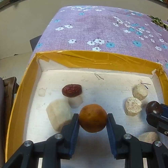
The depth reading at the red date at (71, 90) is 15 cm.
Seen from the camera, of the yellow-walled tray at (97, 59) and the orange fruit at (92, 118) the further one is the yellow-walled tray.
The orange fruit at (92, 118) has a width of 3 cm.
